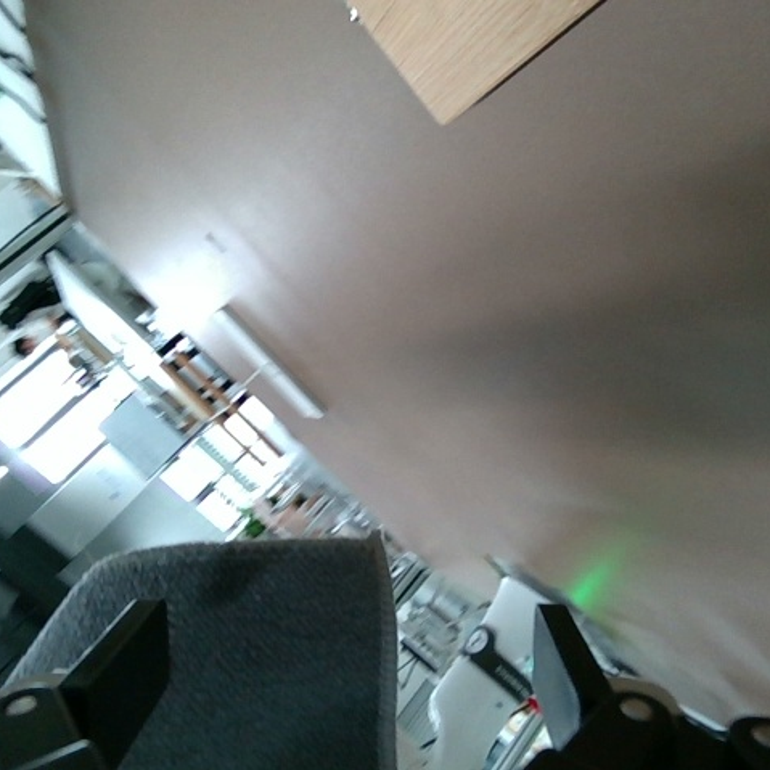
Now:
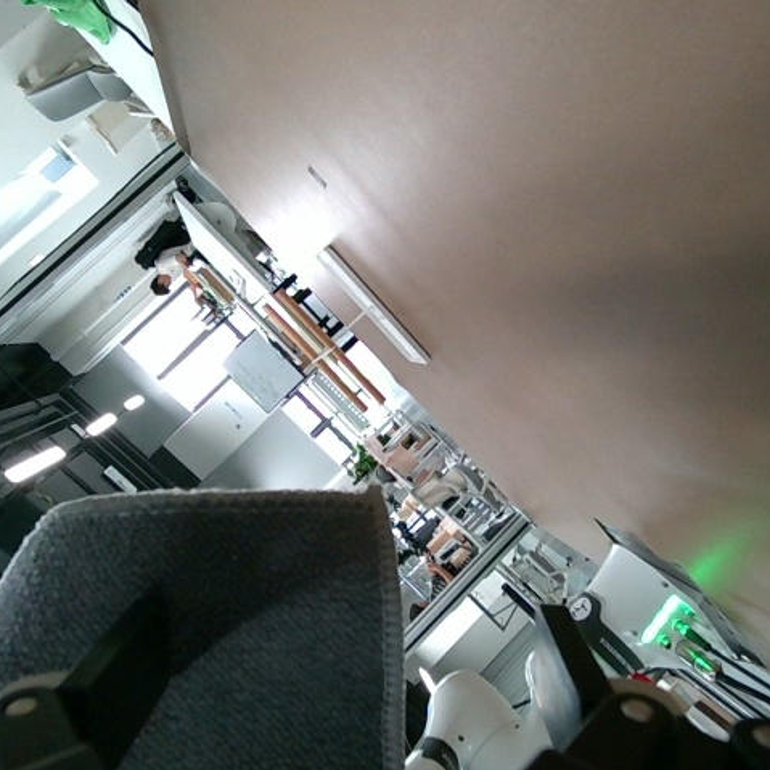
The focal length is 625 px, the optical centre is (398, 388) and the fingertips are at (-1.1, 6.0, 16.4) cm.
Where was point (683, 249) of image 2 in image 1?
[544, 308]
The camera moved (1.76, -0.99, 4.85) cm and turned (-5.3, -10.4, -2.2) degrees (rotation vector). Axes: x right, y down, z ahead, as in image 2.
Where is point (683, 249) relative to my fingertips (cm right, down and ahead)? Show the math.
In image 1: (544, 308)
Lens distortion: small
With the camera's turn undone = (544, 308) rotated by (5.3, 10.4, 2.2) degrees = (679, 250)
Disparity in x = 679 - 683 = -4 px, too small to triangulate
Depth by eye ~ 31.3 cm
Right of the camera ~ 14.5 cm
Down from the camera ~ -7.0 cm
From the fingertips = (right, down, depth) - fingertips = (14.5, -7.0, 31.3) - (-1.1, 6.0, 16.4) = (15.6, -13.0, 14.9) cm
Between the fingers? no
